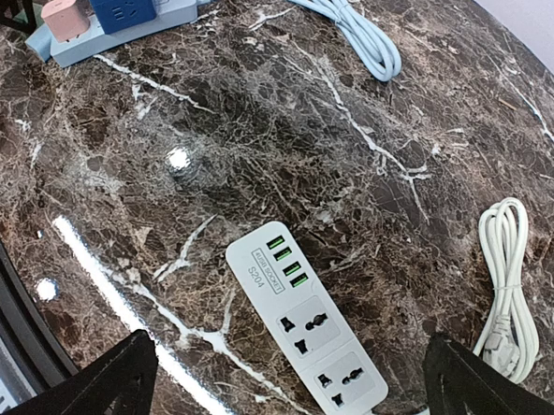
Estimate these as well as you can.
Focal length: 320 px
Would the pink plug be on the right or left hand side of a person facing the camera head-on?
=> right
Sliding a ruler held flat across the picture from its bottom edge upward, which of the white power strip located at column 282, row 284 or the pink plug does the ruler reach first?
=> the white power strip
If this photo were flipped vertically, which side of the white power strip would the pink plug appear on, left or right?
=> left
